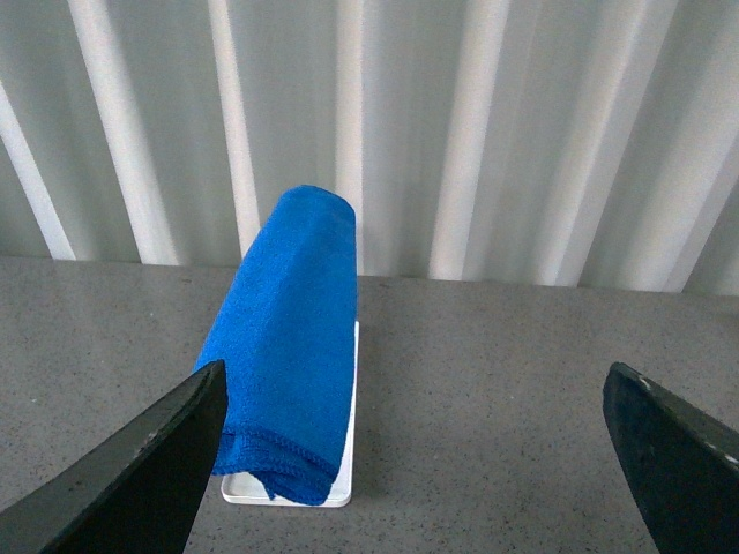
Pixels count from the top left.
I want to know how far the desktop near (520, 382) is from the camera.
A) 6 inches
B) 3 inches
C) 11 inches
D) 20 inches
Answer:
D
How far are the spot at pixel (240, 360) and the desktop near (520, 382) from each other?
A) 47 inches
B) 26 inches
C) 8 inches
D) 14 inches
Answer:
D
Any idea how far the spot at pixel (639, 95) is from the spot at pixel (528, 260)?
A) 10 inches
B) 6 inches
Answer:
A
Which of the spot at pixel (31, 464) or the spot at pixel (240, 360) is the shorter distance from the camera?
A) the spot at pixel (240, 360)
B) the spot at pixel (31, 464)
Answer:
A
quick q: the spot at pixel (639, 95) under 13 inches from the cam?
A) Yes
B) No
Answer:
B
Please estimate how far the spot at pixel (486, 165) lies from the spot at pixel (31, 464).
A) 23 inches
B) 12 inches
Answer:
A
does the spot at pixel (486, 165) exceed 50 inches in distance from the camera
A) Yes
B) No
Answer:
B
